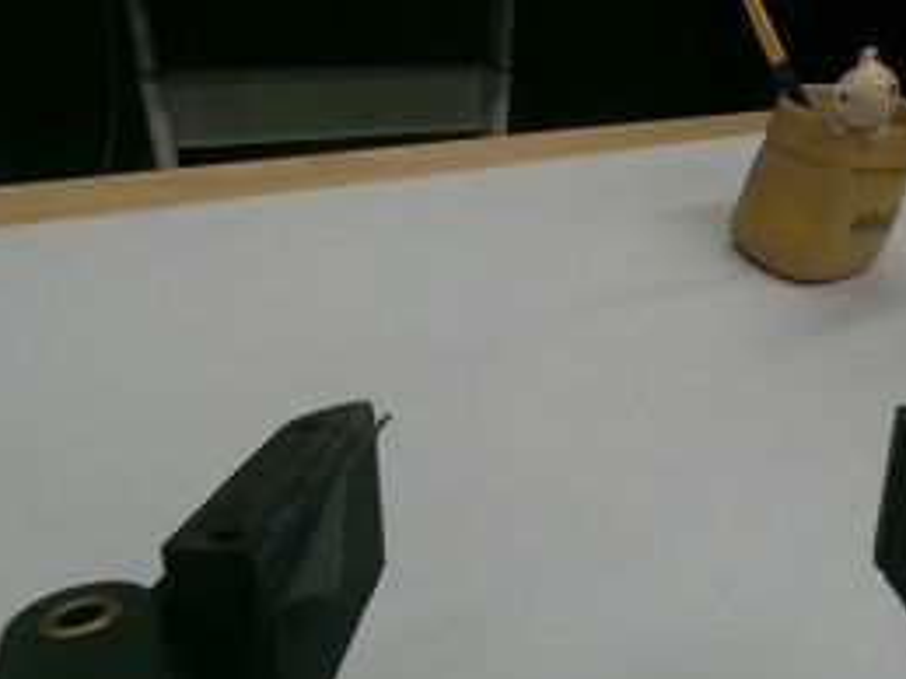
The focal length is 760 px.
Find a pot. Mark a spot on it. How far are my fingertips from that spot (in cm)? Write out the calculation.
Where the fingertips would meet: at (621, 471), depth ≈ 11.4 cm
Pot: at (827, 194), depth ≈ 35.7 cm
Ahead = object depth - fingertip depth = 35.7 - 11.4 = 24.3 cm
Right of the fingertips ≈ 11.8 cm
Down from the fingertips ≈ -11.4 cm
Distance = √(ahead² + right² + down²) = √(24.3² + 11.8² + (-11.4)²) = 29.3 cm
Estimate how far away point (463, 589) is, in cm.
21.3
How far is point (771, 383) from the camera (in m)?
0.313
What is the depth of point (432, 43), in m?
1.656
